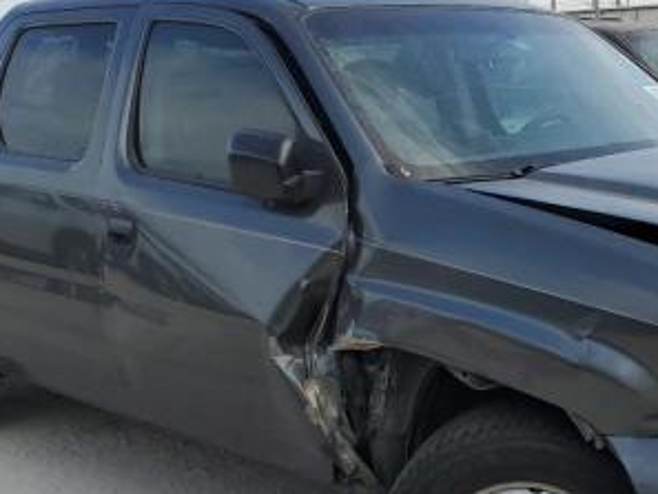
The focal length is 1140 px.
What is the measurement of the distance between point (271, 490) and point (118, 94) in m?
1.56

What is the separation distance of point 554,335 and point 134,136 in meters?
1.77

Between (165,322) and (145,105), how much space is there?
73 centimetres

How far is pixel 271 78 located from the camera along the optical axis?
3.36 meters

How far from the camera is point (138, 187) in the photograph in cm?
365

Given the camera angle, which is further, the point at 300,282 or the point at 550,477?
the point at 300,282

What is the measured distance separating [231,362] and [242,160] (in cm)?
62

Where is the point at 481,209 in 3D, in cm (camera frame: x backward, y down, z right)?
(-276, -9, 37)

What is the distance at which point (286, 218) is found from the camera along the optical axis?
3154 millimetres

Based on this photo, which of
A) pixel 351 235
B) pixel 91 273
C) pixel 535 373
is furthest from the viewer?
pixel 91 273

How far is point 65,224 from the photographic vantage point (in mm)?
3911

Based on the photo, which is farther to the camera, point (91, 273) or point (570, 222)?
point (91, 273)

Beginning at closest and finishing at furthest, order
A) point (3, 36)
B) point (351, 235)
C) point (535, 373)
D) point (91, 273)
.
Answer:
point (535, 373), point (351, 235), point (91, 273), point (3, 36)

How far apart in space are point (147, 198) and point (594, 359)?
5.48ft

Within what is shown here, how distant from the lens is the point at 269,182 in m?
3.02

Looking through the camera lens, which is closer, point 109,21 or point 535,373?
point 535,373

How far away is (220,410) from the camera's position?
11.3 feet

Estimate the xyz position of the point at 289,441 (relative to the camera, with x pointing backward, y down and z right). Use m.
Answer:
(-3.27, 0.55, -0.11)

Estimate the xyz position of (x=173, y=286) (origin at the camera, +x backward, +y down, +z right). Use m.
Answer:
(-3.47, 0.12, -0.46)

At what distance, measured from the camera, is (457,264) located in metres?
2.73

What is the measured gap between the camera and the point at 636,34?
10.8 meters

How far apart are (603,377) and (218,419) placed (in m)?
1.41

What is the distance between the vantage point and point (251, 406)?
3.33 meters
